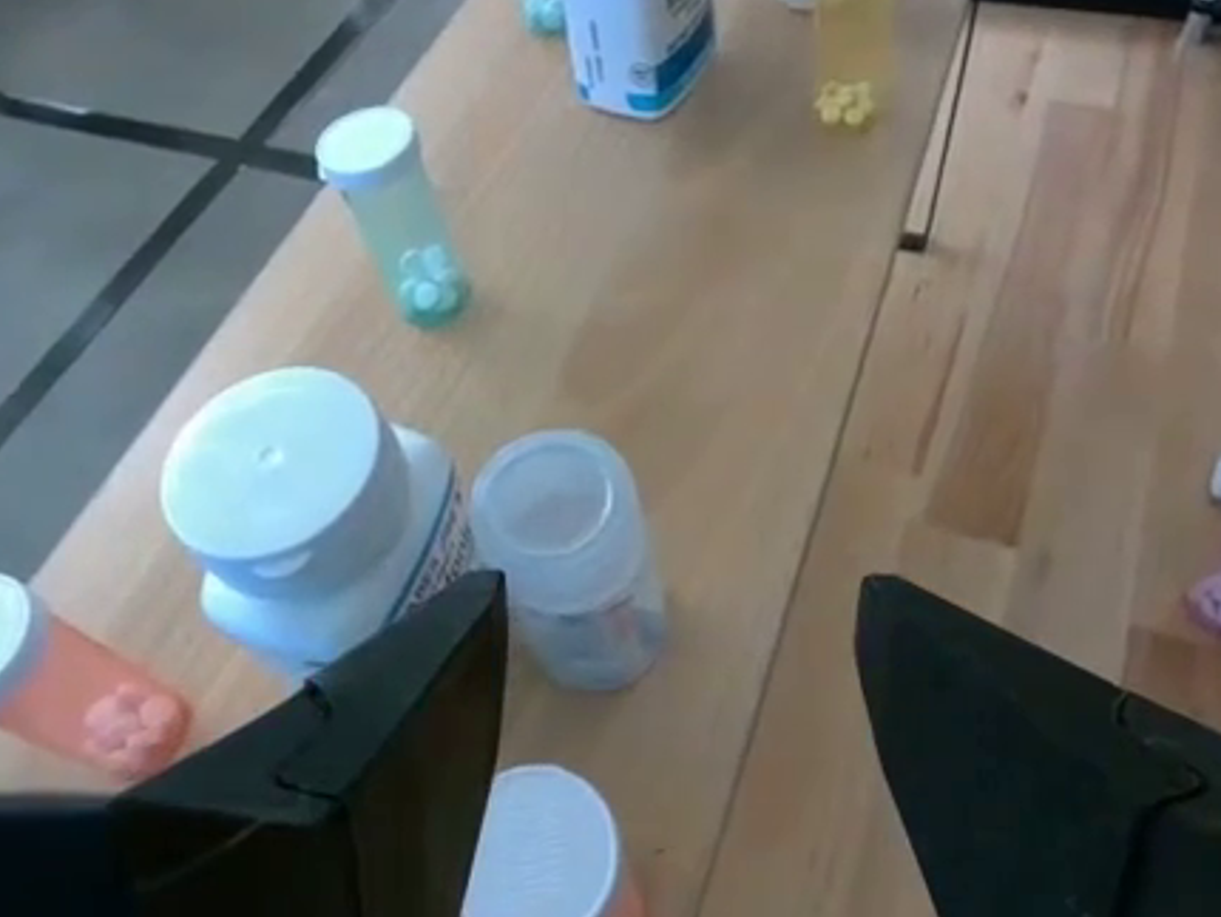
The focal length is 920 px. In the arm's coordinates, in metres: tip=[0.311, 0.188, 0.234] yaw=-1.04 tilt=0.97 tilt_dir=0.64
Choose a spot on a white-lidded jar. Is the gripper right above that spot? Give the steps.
White-lidded jar: pixel (296, 509)
Going straight down, the gripper lands at: (740, 829)
Error right in the image ≈ -0.066 m
Error up in the image ≈ 0.033 m
Image right, in the arm's axes = (cos(yaw), sin(yaw)) = (cos(-1.04), sin(-1.04)) = (0.506, -0.862)
Image up, in the arm's axes = (-sin(yaw), cos(yaw)) = (0.862, 0.506)
Move = error right × image right + error up × image up = -0.066 × (0.506, -0.862) + 0.033 × (0.862, 0.506) = (-0.005, 0.074) m
Target = tip + move = (0.311, 0.188) + (-0.005, 0.074) = (0.306, 0.262) m
Length of the move = √((-0.005)² + 0.074²) = 0.074 m
Lined up (within 0.02 m)? 0.074 ≥ 0.02, so no
